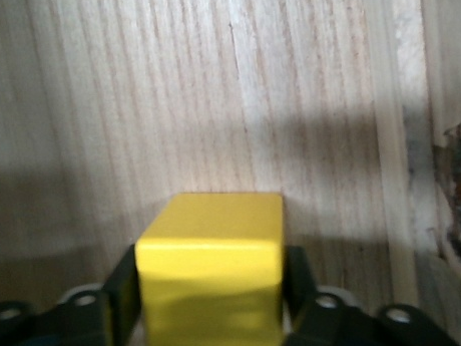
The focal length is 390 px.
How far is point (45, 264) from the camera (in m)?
0.192
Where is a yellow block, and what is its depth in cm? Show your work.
Position in the image: (211, 253)
Endpoints: (139, 278), (281, 278)
Span in the image = 281 - 139 = 142 px
Physical span ≈ 4.8 cm
Depth = focal length · physical span / span in the image = 390 · 4.8 / 142 = 13.2 cm
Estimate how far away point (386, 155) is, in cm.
16.4
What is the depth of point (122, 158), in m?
0.179
